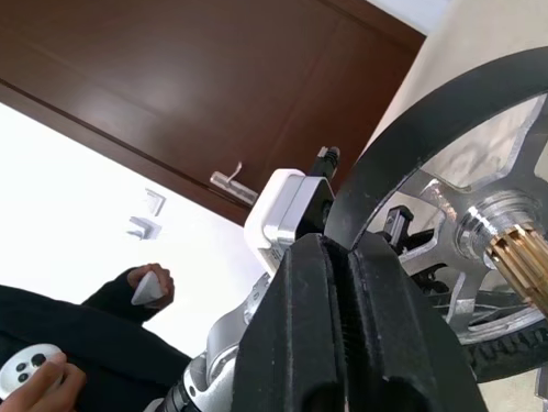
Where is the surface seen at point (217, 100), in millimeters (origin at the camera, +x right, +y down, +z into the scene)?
(-176, -334, 1382)

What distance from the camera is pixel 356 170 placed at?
0.092m

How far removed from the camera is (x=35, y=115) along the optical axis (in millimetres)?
1476

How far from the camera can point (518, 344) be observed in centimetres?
13.4

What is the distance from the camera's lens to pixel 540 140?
98 millimetres

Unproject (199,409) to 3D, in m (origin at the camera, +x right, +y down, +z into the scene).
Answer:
(-0.049, 0.133, 0.284)

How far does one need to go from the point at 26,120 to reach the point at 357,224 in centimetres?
164.5

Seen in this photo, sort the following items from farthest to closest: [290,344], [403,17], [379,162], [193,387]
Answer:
[403,17], [193,387], [379,162], [290,344]

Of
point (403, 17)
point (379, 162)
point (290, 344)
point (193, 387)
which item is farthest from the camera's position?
point (403, 17)

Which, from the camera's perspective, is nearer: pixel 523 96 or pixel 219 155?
pixel 523 96

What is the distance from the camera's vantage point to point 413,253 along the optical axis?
0.390 ft

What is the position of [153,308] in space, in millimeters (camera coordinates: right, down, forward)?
(-253, 215, 918)

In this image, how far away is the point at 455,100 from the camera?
0.085m

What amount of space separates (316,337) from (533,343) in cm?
10.8

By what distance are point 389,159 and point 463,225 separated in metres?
0.036

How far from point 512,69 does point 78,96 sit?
1.560 meters

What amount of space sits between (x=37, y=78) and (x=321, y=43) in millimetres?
934

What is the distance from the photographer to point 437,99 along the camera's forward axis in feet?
0.287

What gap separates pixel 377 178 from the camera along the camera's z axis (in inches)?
3.42

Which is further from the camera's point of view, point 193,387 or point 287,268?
point 193,387

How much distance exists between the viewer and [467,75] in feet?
0.294

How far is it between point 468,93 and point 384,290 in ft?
0.148

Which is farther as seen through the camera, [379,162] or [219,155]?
[219,155]
